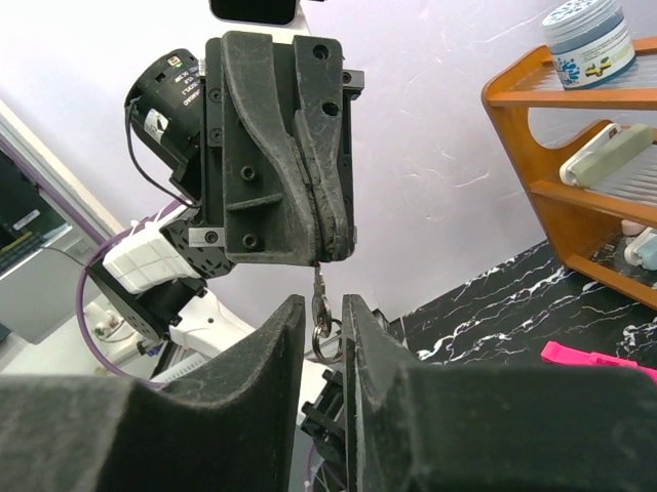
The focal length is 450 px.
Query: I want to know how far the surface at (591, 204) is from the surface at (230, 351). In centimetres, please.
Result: My estimate is 50.8 centimetres.
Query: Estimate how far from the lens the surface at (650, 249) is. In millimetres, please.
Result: Roughly 530 millimetres from the viewpoint.
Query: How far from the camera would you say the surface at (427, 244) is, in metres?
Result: I'd say 0.792 metres.
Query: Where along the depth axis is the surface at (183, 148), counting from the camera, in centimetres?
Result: I'd estimate 27.8 centimetres.
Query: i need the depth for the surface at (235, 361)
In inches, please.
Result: 3.5 inches from the camera.
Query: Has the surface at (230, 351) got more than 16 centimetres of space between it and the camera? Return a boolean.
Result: false
